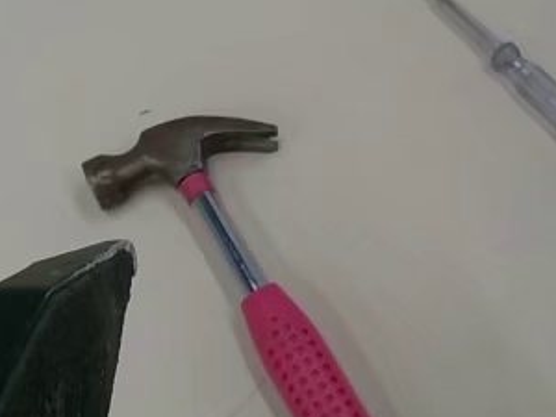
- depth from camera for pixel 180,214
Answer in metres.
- 0.291 metres
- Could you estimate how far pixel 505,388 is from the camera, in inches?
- 10.1 inches
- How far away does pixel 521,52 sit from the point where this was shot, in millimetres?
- 312 millimetres
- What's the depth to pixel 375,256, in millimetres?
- 279 millimetres
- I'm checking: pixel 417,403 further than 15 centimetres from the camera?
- yes
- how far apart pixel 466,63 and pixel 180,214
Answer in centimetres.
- 13.8 centimetres
